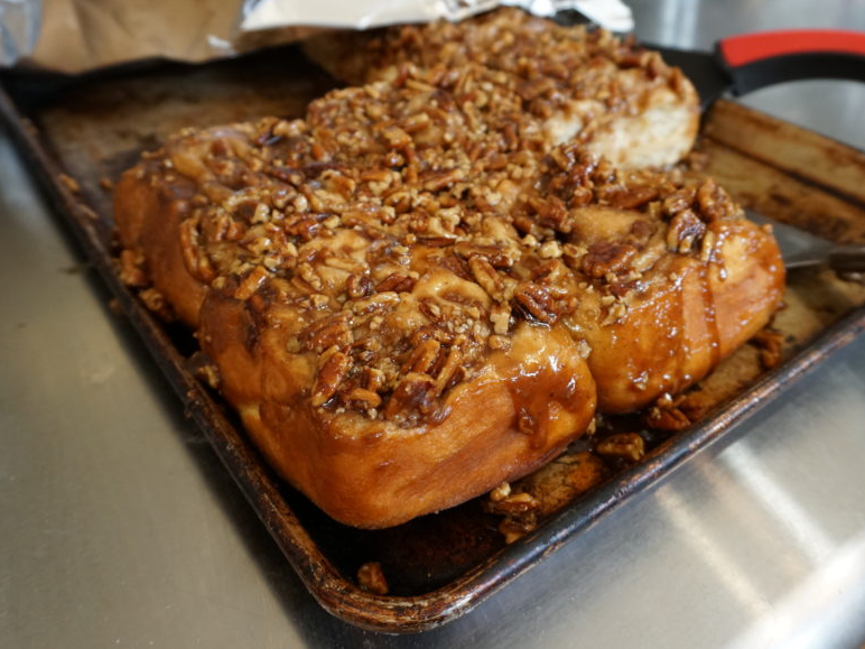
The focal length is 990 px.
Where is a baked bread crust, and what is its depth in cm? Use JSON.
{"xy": [436, 283], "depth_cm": 33.4}
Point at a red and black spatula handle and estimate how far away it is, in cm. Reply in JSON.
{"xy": [819, 59], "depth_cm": 49.4}
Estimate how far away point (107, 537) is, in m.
0.321
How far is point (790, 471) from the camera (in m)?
0.344
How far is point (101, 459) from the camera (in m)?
0.345
